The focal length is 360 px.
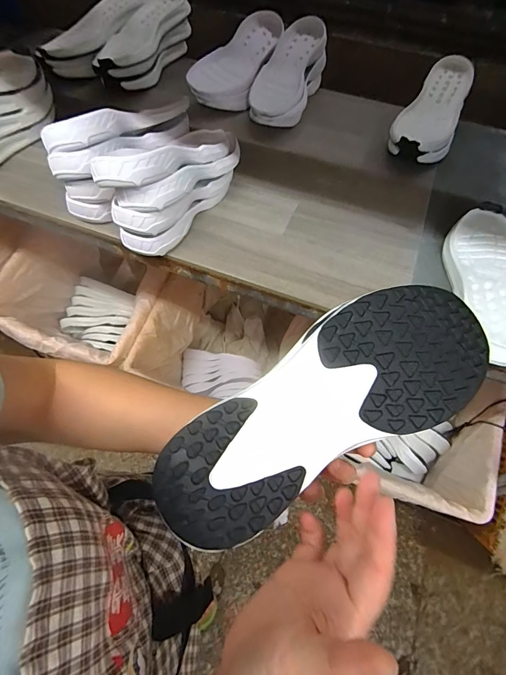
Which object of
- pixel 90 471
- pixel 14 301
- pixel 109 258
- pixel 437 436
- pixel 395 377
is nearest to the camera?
pixel 395 377

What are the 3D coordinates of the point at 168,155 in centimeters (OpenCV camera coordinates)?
(-11.1, -24.0, 47.0)

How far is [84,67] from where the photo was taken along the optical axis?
819mm

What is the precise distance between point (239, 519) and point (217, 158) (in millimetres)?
512

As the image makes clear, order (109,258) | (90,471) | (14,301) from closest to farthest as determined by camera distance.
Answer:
(90,471), (14,301), (109,258)

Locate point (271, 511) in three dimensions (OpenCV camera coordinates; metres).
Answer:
(0.013, 0.117, 0.240)

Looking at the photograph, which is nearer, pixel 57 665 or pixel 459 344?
pixel 57 665

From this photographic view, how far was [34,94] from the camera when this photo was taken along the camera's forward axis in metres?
0.674

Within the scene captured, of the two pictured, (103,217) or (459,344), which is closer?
(459,344)

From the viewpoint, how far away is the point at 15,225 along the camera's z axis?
1.199m

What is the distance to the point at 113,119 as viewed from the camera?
0.519m

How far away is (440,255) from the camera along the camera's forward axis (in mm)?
561

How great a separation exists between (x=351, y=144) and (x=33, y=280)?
3.308 feet

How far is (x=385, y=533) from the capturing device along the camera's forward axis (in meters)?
0.208

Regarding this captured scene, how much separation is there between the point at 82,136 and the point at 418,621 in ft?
4.805

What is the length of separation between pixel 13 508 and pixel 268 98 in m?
0.816

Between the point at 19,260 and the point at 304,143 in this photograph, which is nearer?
the point at 304,143

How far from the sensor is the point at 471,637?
1.078m

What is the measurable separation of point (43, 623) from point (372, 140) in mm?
849

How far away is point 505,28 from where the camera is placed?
56.60 inches

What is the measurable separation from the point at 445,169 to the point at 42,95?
797 mm

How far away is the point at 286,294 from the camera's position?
522 millimetres

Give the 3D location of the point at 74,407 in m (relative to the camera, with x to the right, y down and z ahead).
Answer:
(-0.163, 0.064, 0.327)
